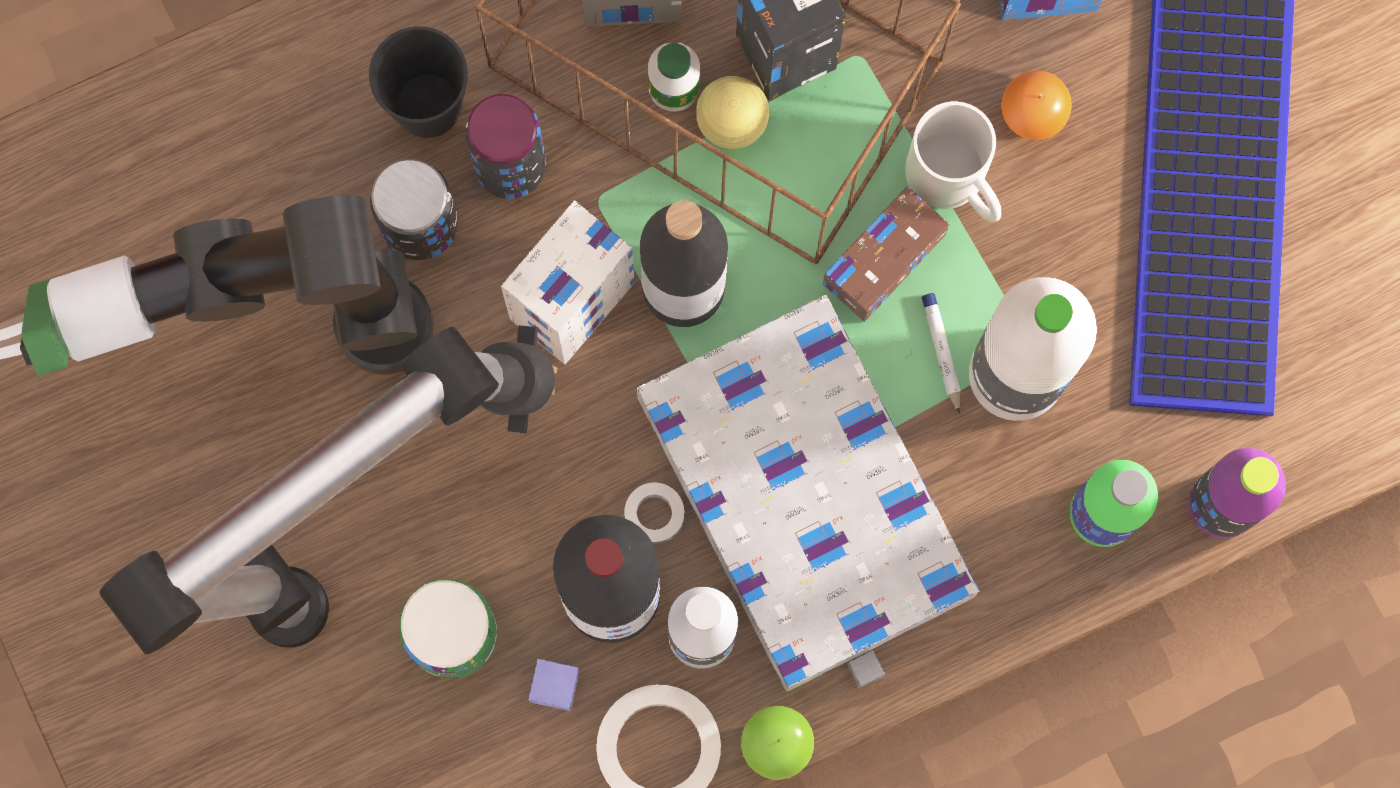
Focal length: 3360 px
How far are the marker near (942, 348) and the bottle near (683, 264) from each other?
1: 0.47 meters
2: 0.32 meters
2: 0.32 meters
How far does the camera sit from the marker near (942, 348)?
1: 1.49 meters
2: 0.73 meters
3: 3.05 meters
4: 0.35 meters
3: 3.05 meters
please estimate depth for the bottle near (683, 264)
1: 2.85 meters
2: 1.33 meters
1: 2.85 meters
